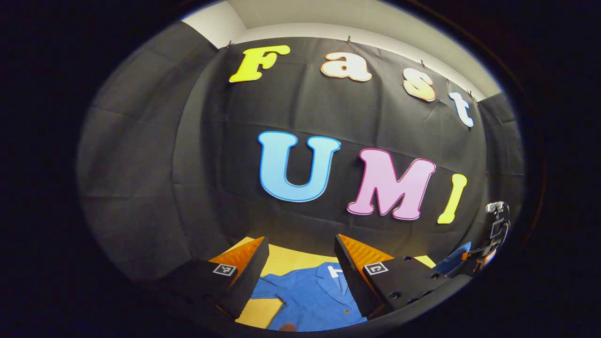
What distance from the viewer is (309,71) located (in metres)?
0.545

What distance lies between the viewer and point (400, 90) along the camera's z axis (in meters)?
0.468

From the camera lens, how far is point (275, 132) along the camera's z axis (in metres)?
0.601

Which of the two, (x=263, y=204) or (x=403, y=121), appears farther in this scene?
(x=263, y=204)

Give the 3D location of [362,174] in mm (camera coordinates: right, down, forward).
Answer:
(245, 8, 554)

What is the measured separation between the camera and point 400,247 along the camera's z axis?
524 millimetres

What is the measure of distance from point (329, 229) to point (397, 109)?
66.8 centimetres

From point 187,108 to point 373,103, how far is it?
0.922m

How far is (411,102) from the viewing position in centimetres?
45.9

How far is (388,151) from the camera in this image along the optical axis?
51.2 centimetres

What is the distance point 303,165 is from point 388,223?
469 mm

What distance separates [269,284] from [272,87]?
37.48 inches

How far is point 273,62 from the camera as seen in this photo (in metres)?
0.566

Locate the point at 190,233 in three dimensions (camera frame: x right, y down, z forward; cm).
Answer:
(-60.6, 38.4, 60.6)

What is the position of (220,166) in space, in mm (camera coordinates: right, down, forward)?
(-399, -36, 684)

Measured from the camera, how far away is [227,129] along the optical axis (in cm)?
64.8

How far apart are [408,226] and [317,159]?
0.540 metres

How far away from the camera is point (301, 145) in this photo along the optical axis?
0.591m

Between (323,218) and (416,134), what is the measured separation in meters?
0.580
